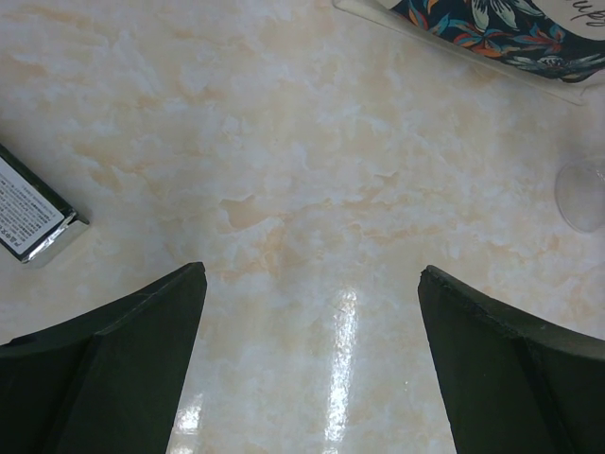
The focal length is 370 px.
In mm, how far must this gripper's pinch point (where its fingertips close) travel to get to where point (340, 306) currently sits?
196

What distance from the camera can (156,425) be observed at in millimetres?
105

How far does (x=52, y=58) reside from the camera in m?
0.295

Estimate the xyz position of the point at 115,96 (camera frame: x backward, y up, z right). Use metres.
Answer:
(-0.305, 0.110, -0.160)

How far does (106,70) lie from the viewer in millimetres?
305

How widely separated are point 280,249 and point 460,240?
0.622ft

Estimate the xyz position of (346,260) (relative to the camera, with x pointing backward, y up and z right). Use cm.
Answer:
(-34.3, -3.0, 3.6)

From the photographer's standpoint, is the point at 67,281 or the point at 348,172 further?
the point at 348,172

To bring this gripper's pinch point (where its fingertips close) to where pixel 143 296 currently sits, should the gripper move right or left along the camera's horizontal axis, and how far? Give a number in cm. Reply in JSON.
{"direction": "left", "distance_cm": 4.8}

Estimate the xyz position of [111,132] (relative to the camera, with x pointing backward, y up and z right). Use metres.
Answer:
(-0.300, 0.078, -0.161)

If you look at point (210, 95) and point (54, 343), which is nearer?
point (54, 343)

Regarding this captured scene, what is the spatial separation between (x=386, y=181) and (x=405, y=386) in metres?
0.195

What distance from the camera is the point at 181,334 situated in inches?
4.86

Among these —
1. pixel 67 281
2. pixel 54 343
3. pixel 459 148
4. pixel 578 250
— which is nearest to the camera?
pixel 54 343

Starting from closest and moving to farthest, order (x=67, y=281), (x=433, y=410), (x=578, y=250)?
(x=67, y=281) < (x=433, y=410) < (x=578, y=250)

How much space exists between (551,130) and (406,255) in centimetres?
25.2

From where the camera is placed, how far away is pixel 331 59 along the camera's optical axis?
0.365m

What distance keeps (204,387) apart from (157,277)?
0.316ft

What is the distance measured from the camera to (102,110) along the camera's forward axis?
11.84 inches

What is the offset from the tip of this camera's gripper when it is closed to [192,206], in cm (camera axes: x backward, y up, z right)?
(-16.2, 3.7, -9.8)

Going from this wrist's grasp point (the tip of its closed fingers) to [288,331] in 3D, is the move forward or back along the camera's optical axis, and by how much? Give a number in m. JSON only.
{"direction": "forward", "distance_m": 0.171}

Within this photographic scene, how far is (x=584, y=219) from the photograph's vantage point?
43.0 centimetres

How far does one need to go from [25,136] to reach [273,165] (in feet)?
0.642

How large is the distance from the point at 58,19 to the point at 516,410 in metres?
0.394

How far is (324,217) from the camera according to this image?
34.2 cm

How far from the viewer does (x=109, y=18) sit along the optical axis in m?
0.312
